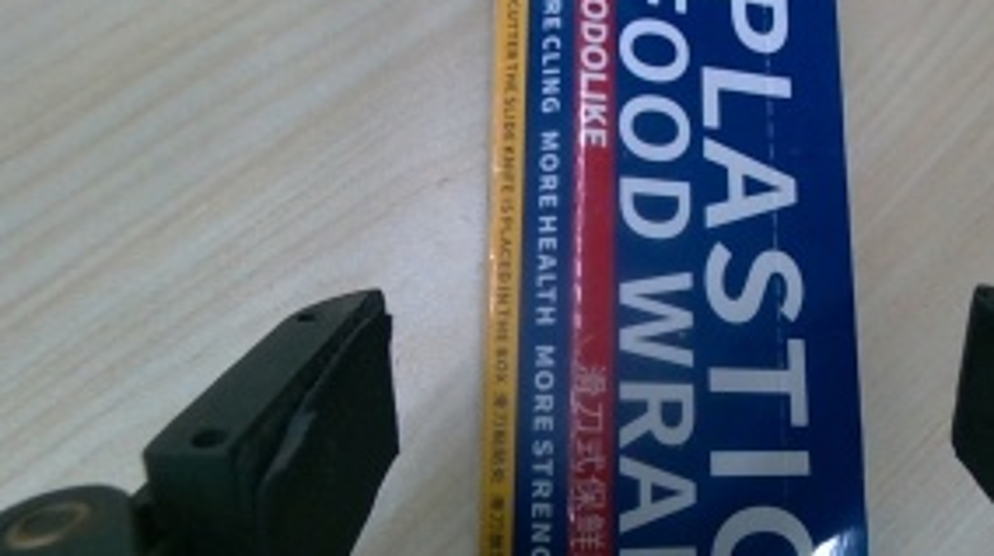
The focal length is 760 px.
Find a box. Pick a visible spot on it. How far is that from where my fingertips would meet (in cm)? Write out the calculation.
Where the fingertips would meet: at (667, 334), depth ≈ 11.4 cm
Box: at (684, 215), depth ≈ 10.0 cm
Forward = object depth - fingertip depth = 10.0 - 11.4 = -1.4 cm
Right of the fingertips ≈ 0.1 cm
Down from the fingertips ≈ -1.6 cm
Distance = sqrt(forward^2 + right^2 + down^2) = sqrt((-1.4)^2 + 0.1^2 + (-1.6)^2) = 2.1 cm
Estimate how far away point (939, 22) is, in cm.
17.6
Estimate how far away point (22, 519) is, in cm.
6.1
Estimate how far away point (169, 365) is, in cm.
13.8
